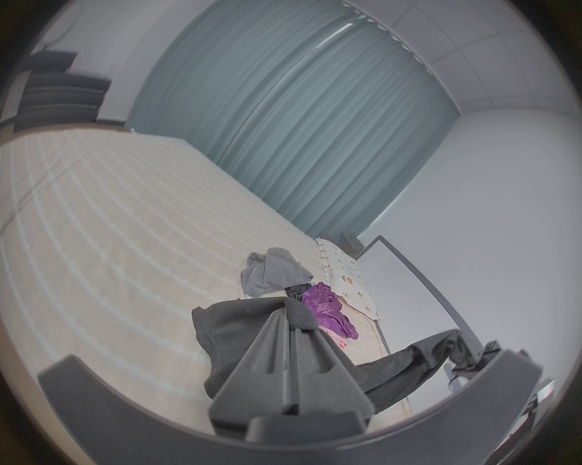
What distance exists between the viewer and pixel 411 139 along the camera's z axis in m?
1.27

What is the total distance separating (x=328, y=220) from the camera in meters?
1.68

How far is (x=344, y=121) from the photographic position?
126.2 centimetres

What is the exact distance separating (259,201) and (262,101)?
0.99 meters

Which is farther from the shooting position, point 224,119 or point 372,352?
point 224,119

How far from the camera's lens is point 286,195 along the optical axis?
1561 millimetres

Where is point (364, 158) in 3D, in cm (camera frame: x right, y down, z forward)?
(74.3, -74.2, 139.5)

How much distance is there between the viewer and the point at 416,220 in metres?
1.12

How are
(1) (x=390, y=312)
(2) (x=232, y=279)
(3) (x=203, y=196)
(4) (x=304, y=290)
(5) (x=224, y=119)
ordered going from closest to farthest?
(2) (x=232, y=279)
(4) (x=304, y=290)
(3) (x=203, y=196)
(1) (x=390, y=312)
(5) (x=224, y=119)

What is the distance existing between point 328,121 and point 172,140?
1356 mm

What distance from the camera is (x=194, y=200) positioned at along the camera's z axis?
612 millimetres

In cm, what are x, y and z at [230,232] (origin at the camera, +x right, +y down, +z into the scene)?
(-25.1, -0.1, 63.3)

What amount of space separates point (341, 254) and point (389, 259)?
0.40m

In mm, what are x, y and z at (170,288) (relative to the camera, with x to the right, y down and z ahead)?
(-276, 127, 293)

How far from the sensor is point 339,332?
20.03 inches

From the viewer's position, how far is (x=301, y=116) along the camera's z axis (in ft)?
4.12

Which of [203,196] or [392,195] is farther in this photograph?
[392,195]

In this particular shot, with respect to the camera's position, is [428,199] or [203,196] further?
[428,199]

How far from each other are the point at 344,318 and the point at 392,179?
1.56 metres

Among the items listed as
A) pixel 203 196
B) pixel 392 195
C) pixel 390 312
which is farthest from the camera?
pixel 392 195

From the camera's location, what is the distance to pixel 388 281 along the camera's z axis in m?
1.01

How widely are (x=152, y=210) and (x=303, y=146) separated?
4.422 ft

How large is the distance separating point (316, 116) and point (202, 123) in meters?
1.14
